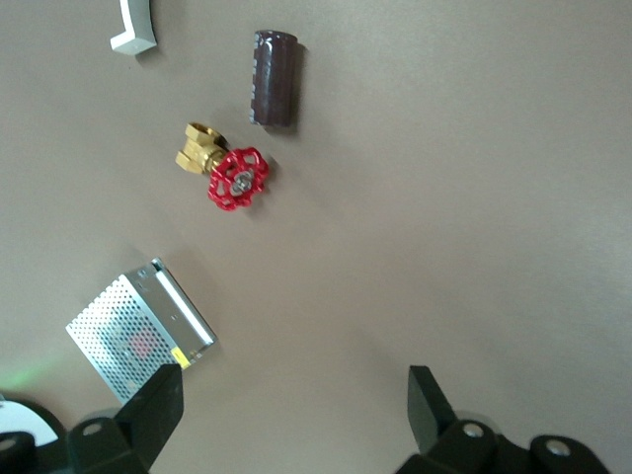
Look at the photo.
- Am I, at my fingertips, closer than 10 centimeters to the dark brown electrolytic capacitor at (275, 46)? Yes or no?
- no
- in gripper frame, up/down to the red valve (centimeters)?
- The up/down move of the end effector in its own frame that lines it up with the red valve is 9.8 centimeters up.
- Can you confirm the red valve lies to the right of the end effector? Yes or no?
- no
- Estimate depth: the red valve. [centimeters]
- The camera is separated from the red valve by 27.5 centimeters.
